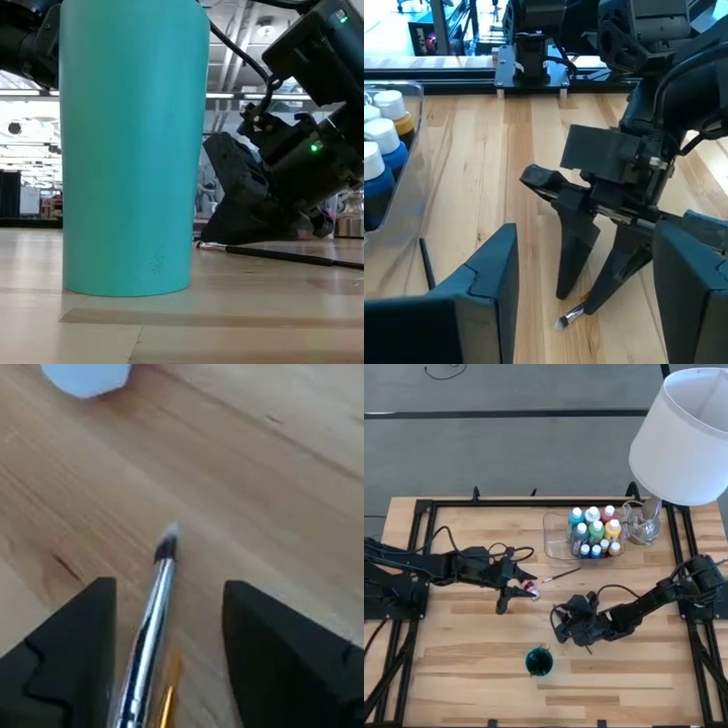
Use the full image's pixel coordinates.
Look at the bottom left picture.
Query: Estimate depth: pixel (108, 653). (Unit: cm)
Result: 8.9 cm.
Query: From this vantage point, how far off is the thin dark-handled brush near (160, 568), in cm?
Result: 12.4 cm.
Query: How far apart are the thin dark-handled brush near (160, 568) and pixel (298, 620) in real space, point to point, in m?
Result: 0.044 m.
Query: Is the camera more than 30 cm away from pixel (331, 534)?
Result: Nope.
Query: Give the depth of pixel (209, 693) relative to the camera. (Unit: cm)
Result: 10.9 cm.
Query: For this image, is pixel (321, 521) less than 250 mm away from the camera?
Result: Yep.
